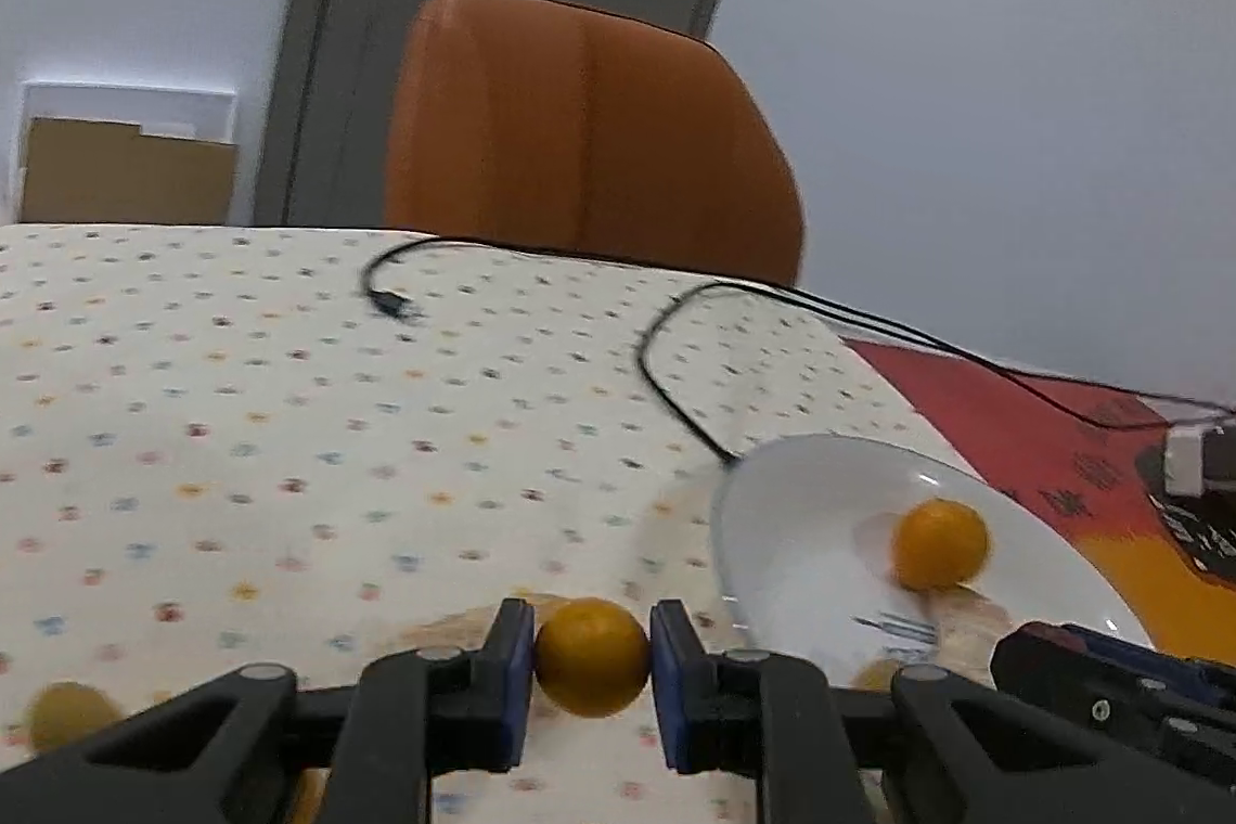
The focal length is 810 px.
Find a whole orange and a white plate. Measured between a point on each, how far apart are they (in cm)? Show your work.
Whole orange: pixel (590, 651), depth ≈ 13.4 cm
White plate: pixel (807, 514), depth ≈ 32.2 cm
Gap in the image plane ≈ 8.7 cm
Depth gap = 32.2 - 13.4 = 18.8 cm
Distance = √(gap in the image plane² + depth gap²) = √(8.7² + 18.8²) = 20.7 cm
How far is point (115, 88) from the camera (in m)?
1.26
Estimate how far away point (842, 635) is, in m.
0.29
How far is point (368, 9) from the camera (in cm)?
139.1
